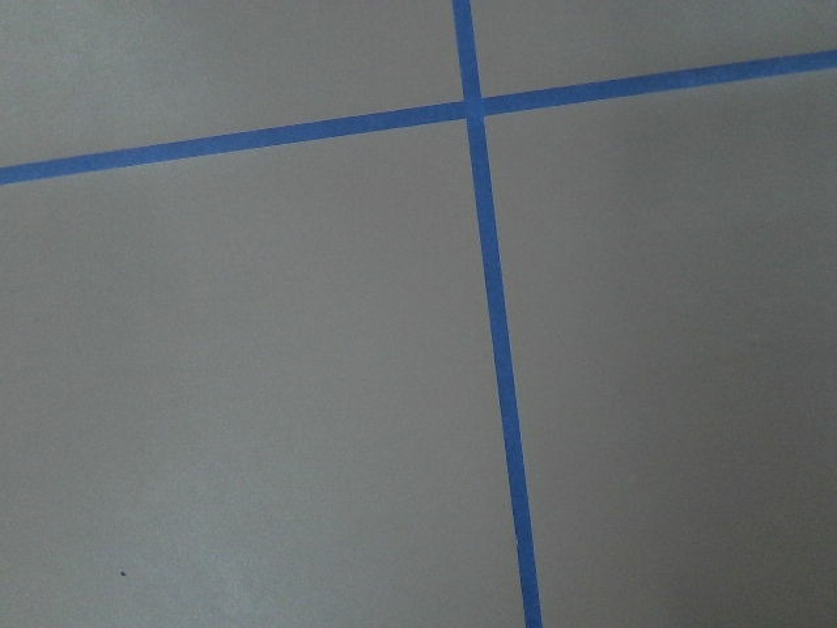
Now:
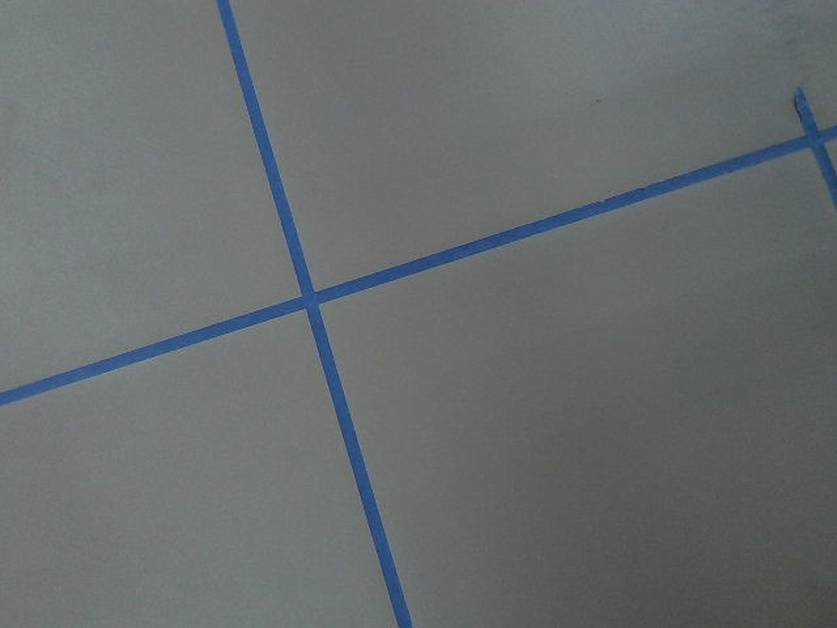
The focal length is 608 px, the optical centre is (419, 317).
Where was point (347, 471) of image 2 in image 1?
[480, 339]
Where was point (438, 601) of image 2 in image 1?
[563, 509]
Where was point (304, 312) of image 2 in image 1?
[463, 122]
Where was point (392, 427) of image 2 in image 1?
[548, 295]
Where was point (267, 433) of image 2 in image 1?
[386, 274]
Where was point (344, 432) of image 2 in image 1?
[485, 290]
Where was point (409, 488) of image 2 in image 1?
[555, 374]
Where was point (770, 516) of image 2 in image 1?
out of view
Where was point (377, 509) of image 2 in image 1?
[509, 391]
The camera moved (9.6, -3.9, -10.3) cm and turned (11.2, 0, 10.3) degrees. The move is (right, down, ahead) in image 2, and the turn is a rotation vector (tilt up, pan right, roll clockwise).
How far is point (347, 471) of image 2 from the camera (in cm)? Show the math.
In image 1: (480, 339)
Lens distortion: small
Without the rotation = (480, 339) rotated by (-11.2, 0, -10.3) degrees = (495, 448)
Parallax in x = 495 - 347 = 148 px
Pixels from centre = 495 - 419 = 76 px
Depth = (focal length × move right - pixels from centre × move ahead) / parallax = (608 × 9.6 - 76 × (-10.3)) / 148 = (5836.8 - (-782.8)) / 148 = 6619.6 / 148 = 44.7 cm
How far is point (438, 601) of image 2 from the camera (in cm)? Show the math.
In image 1: (563, 509)
Lens distortion: small
Without the rotation = (563, 509) rotated by (-11.2, 0, -10.3) degrees = (621, 617)
Parallax in x = 621 - 438 = 183 px
Pixels from centre = 621 - 419 = 202 px
Depth = (focal length × move right - pixels from centre × move ahead) / parallax = (608 × 9.6 - 202 × (-10.3)) / 183 = (5836.8 - (-2080.6)) / 183 = 7917.4 / 183 = 43.3 cm
